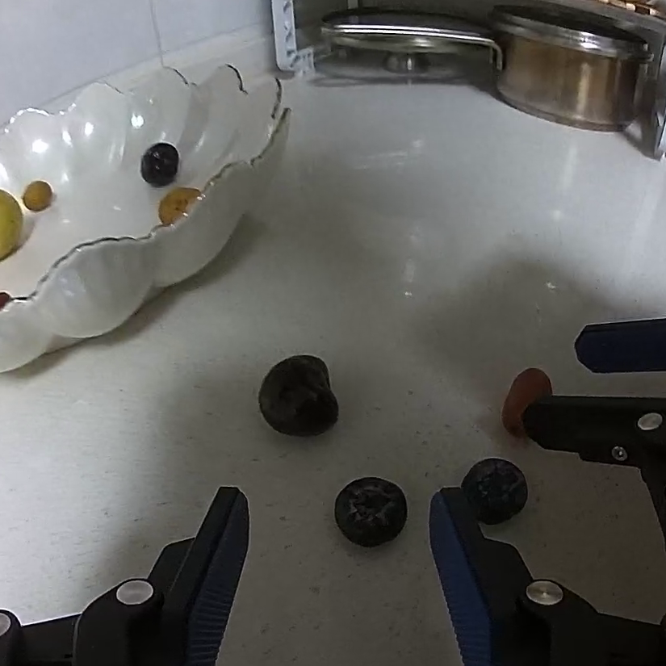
- Treating the image as a 2D array with row 0 at the bottom, is the dark blueberry at (370,511) in a lower-numbered row than the larger dark wrinkled fruit at (299,395)?
= yes
- Which is nearer to bumping into the top border of the picture: the dark blueberry at (370,511) or the larger dark wrinkled fruit at (299,395)?
= the larger dark wrinkled fruit
